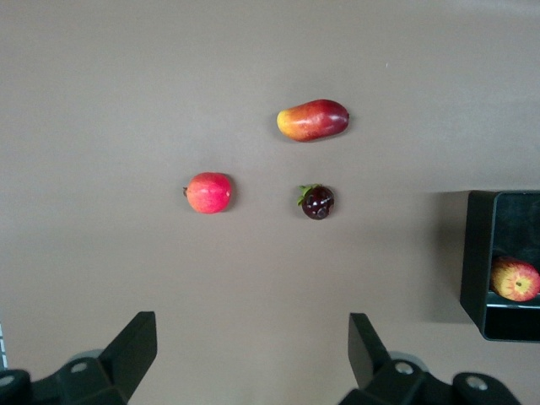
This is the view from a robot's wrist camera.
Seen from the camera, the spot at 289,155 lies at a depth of 61.3 cm.
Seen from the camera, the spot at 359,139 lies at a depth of 59.4 cm.
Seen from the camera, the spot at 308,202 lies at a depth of 57.3 cm.
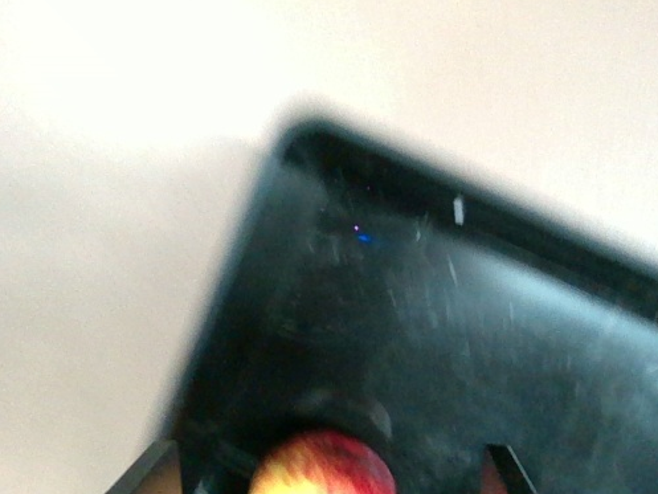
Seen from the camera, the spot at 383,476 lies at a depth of 22.7 cm.
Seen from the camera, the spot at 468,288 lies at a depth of 25.3 cm.
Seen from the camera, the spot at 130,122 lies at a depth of 26.8 cm.
